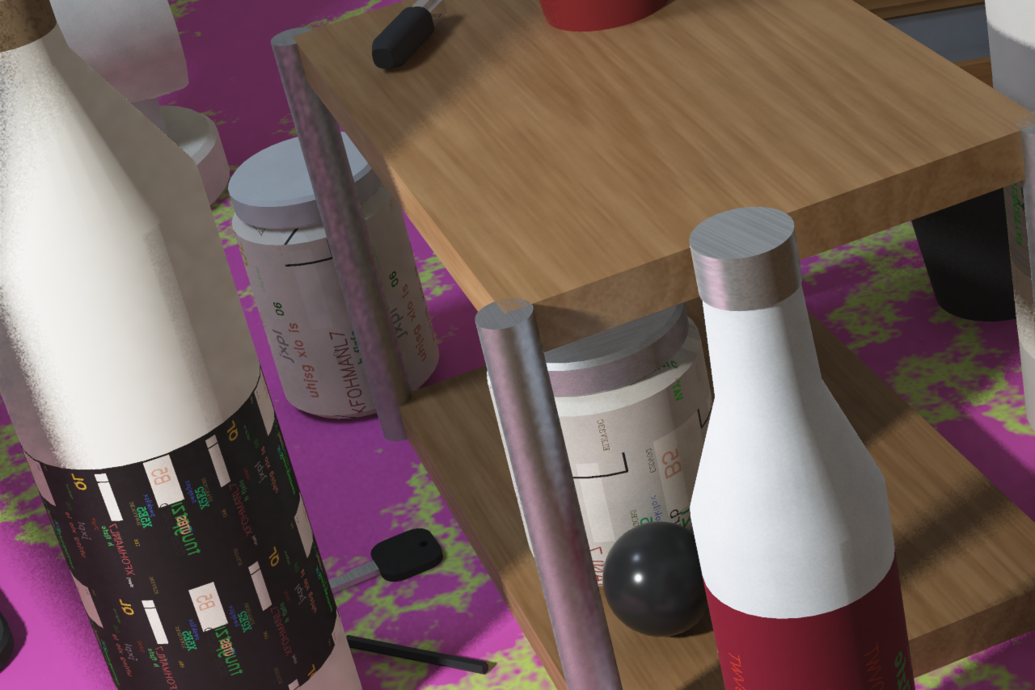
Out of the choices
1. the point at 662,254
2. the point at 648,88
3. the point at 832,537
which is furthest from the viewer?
the point at 648,88

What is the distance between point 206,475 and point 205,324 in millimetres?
54

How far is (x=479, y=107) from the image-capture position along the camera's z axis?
0.781m

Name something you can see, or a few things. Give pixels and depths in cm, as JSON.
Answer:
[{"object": "ball", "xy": [656, 579], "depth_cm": 76.2}, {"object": "key", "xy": [395, 559], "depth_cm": 89.1}]

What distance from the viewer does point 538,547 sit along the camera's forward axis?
681 millimetres

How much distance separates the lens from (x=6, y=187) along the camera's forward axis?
2.191ft

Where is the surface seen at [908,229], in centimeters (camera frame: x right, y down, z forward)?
(19.5, -5.8, 104.9)

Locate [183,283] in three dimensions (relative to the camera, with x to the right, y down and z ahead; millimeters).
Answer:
(-110, -20, 691)

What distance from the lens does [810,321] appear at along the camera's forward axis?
95.9cm

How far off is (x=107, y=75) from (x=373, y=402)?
1.009ft

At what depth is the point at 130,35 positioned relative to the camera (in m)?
1.176

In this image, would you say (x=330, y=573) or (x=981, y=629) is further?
(x=330, y=573)

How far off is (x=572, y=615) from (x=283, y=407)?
364mm

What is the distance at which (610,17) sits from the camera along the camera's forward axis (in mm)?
817

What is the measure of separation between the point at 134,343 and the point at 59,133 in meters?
0.072

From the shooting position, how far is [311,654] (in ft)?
2.535

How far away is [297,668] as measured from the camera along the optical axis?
2.519ft

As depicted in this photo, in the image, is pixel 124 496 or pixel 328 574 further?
pixel 328 574
